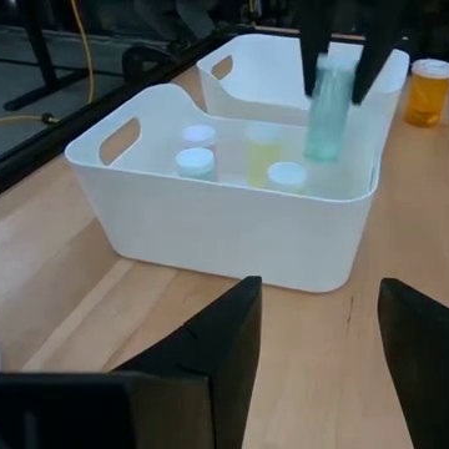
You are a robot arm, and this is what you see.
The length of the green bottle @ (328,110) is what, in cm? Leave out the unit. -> 6.4
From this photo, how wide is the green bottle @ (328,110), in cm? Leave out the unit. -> 2.3
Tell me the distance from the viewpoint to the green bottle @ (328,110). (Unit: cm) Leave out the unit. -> 25.0
